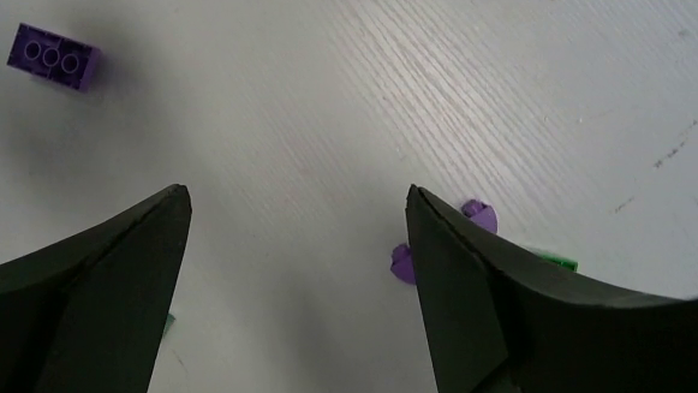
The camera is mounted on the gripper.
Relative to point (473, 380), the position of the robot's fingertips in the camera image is higher.
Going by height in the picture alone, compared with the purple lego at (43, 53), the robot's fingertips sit lower.
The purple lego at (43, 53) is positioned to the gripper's left.
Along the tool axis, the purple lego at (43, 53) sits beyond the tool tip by 0.166 meters.
